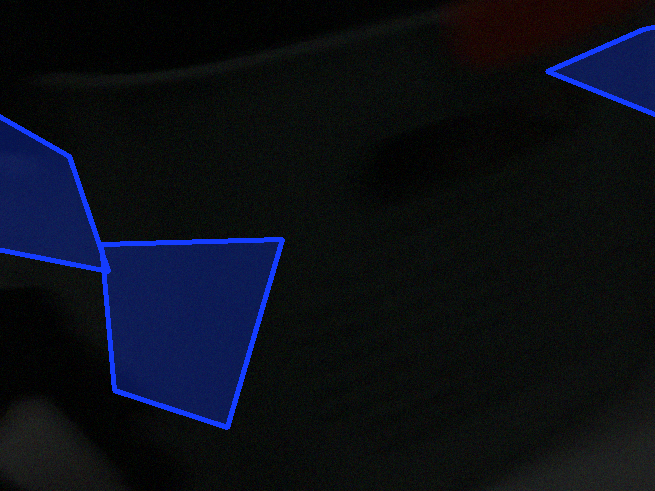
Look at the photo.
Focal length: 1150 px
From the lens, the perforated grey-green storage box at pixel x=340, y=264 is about 44 centimeters away.
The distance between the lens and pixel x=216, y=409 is 44 centimeters.
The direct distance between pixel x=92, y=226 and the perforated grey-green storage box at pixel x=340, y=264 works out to 9 centimeters.
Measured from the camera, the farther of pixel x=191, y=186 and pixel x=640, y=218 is pixel x=640, y=218.
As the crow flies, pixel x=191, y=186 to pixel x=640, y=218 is 24 centimeters.
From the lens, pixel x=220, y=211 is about 41 centimeters away.
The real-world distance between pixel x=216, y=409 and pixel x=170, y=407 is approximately 2 centimeters.
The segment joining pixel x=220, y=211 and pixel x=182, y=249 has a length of 2 centimeters.
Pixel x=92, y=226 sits 43 centimeters from the camera.
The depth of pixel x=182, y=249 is 42 centimeters.
